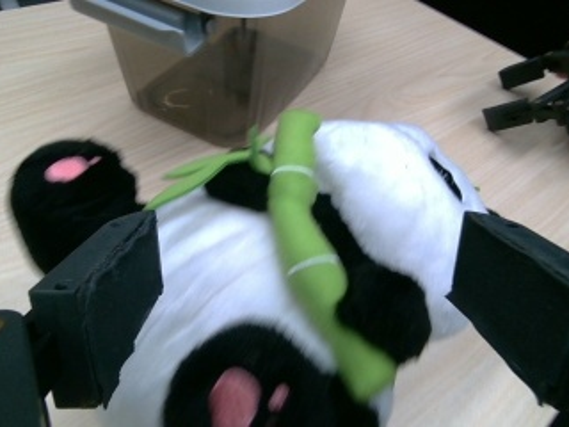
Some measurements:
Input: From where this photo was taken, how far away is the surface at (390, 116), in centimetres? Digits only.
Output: 38.0
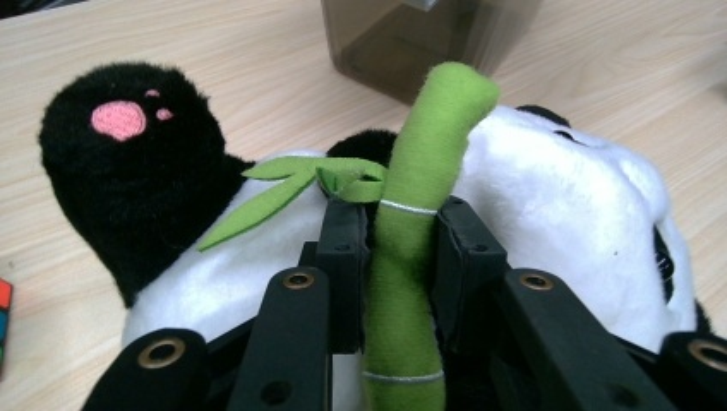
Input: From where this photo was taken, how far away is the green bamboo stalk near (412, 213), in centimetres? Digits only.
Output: 9.3
